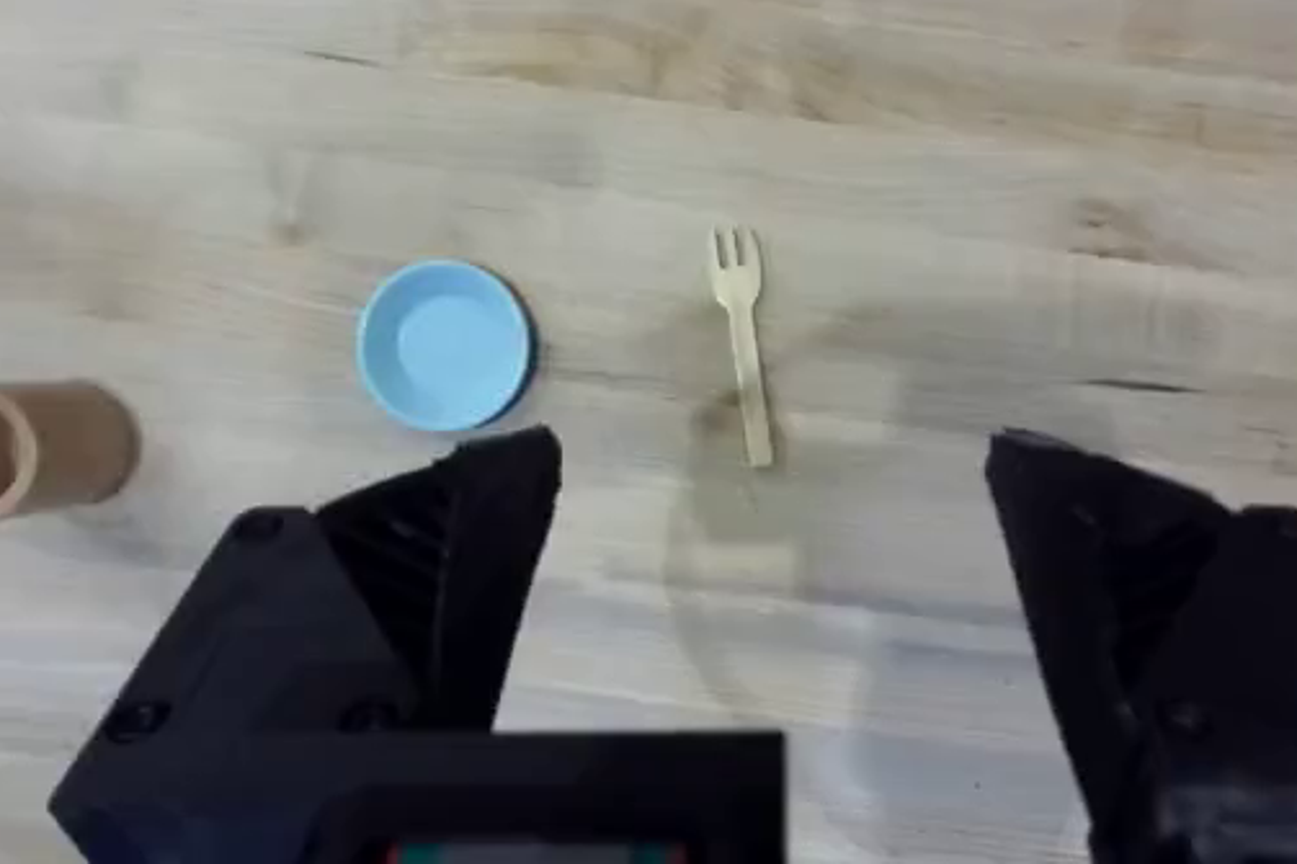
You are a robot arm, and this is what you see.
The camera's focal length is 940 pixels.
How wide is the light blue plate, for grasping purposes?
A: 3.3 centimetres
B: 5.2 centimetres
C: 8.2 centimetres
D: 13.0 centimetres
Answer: C
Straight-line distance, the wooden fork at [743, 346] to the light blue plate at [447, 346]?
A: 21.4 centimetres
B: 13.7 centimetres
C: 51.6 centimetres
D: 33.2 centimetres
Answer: B
